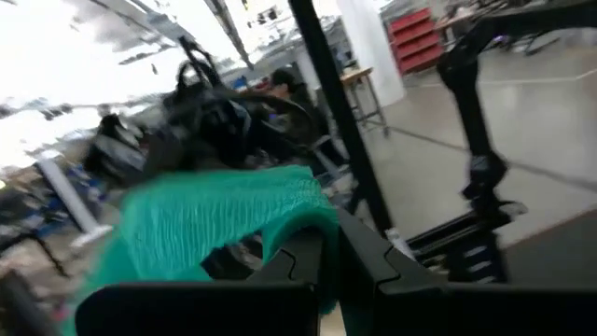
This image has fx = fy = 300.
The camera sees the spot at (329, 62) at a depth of 1.9 ft.
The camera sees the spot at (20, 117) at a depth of 13.3 ft.
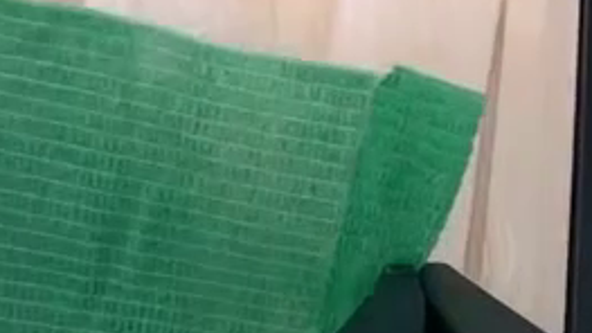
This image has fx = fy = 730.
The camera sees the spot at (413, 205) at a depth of 0.4 ft.
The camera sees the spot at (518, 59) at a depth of 0.5 ft.
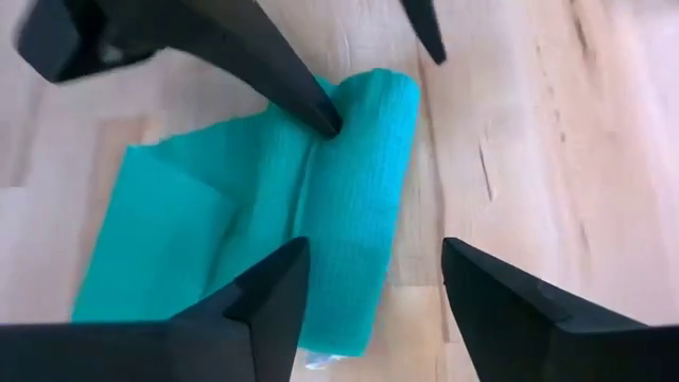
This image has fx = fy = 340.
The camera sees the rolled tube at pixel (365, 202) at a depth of 0.4 ft.
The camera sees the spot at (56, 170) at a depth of 0.6 ft.
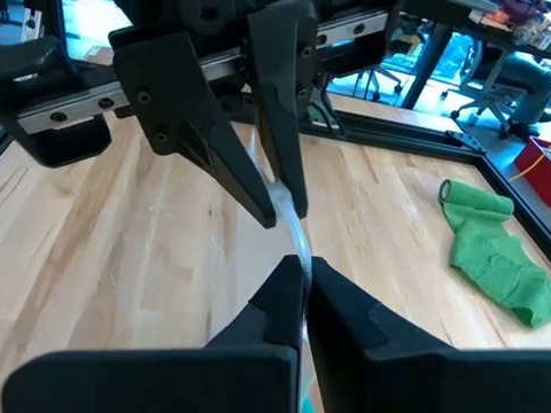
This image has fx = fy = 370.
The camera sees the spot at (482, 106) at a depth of 9.3 ft.
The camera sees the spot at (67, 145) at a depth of 0.5 ft.
